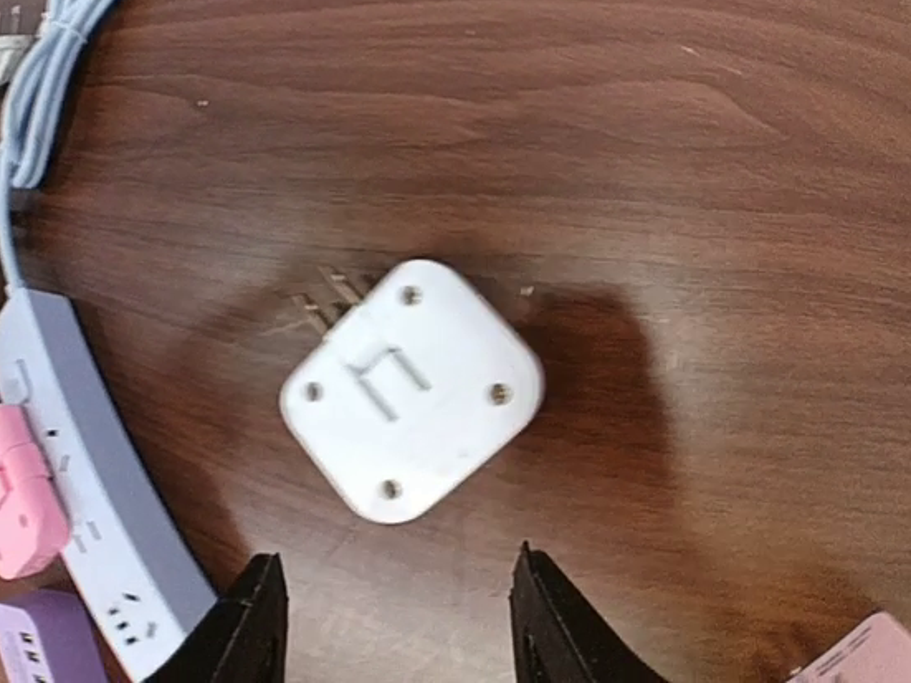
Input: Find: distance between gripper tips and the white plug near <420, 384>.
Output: 6 cm
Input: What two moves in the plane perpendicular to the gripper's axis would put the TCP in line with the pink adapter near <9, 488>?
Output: 15 cm to the left, 6 cm down
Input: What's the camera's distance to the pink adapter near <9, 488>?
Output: 17 cm
